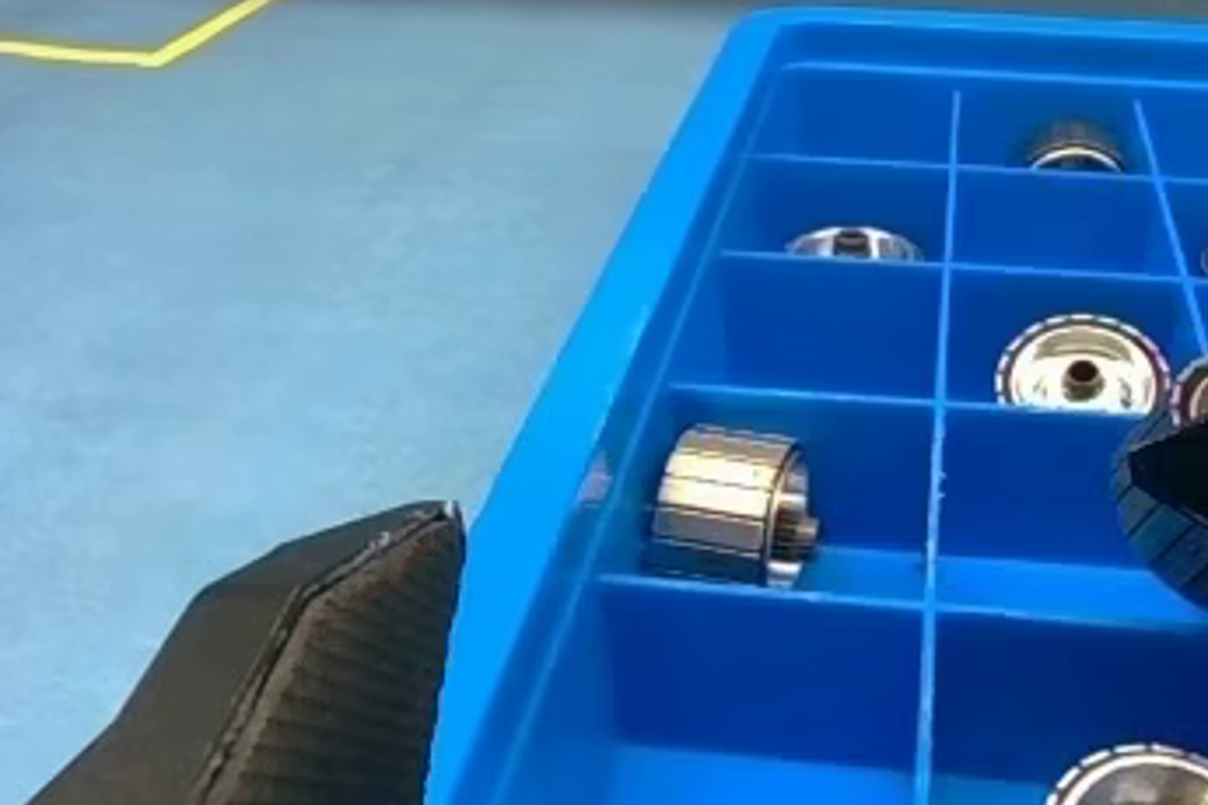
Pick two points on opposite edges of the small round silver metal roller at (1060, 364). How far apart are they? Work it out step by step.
Real size ≈ 3.2 cm
Edges: (999, 364), (1164, 364)
Size in pixels = 1164 - 999 = 165 px
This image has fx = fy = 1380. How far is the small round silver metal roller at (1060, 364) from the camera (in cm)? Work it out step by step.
Depth = focal length * real size / size in pixels = 1380 * 3.2 / 165 = 26.8 cm
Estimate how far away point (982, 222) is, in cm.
33.6
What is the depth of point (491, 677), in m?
0.166
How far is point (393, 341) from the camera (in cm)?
35.3
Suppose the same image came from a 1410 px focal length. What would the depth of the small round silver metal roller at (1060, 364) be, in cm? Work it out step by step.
Depth = focal length * real size / size in pixels = 1410 * 3.2 / 165 = 27.3 cm
